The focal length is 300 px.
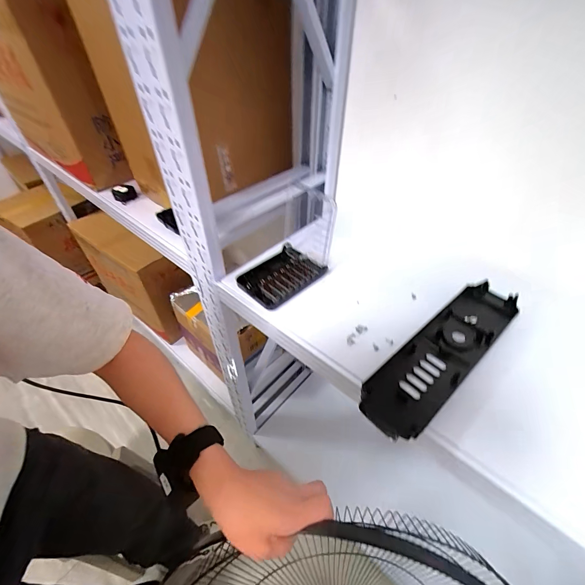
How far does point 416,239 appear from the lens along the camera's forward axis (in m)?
0.627

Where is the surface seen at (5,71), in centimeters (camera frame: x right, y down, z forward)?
(-78.5, -60.3, 81.1)

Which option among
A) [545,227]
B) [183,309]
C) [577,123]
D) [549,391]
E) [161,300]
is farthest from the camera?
[161,300]

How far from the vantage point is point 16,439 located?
1.609 ft

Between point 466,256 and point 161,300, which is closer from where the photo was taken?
point 466,256

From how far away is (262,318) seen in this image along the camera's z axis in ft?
1.763

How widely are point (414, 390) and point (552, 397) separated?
508 mm

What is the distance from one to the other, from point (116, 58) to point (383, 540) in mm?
880

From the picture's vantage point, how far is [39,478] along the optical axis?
0.531 meters

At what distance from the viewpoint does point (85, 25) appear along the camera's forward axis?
581mm

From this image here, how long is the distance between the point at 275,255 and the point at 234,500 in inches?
17.25

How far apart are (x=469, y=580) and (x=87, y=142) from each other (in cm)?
114.4

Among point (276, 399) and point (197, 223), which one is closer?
point (197, 223)

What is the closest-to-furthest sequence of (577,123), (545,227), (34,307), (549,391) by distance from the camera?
(34,307)
(577,123)
(545,227)
(549,391)

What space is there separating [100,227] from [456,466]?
68.12 inches

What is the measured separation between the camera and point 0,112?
4.489 ft

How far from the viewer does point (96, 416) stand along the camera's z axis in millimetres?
1283

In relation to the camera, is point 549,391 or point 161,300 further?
point 161,300

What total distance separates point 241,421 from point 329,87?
107.9cm

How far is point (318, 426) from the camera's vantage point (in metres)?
1.141

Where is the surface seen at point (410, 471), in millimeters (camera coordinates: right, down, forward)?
(386, 583, 969)

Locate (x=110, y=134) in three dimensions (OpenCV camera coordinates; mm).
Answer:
(-498, -434, 814)

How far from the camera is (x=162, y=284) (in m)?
1.248
